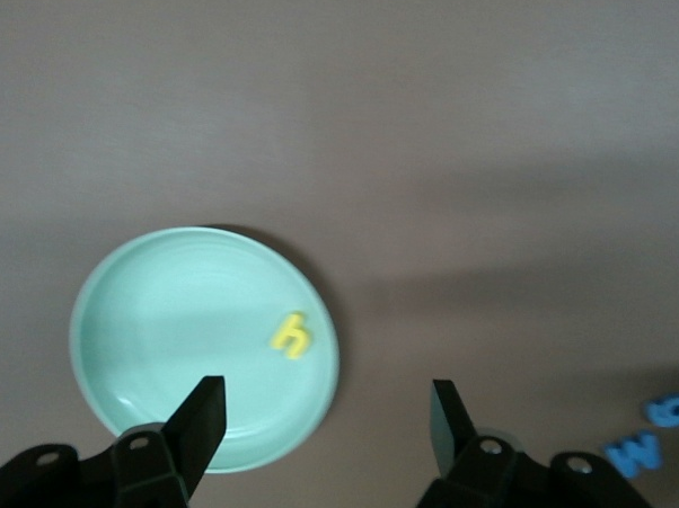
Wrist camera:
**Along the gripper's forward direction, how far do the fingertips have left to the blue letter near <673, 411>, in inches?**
About 7.3 in.

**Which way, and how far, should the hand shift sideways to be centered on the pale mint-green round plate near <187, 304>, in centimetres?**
12.2 cm to the left.

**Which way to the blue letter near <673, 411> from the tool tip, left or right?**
Right.

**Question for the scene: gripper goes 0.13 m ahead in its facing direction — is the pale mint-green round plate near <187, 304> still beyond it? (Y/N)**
Y.

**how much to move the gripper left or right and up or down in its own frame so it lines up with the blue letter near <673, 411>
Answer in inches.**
10.7 in to the right, 3.7 in down.

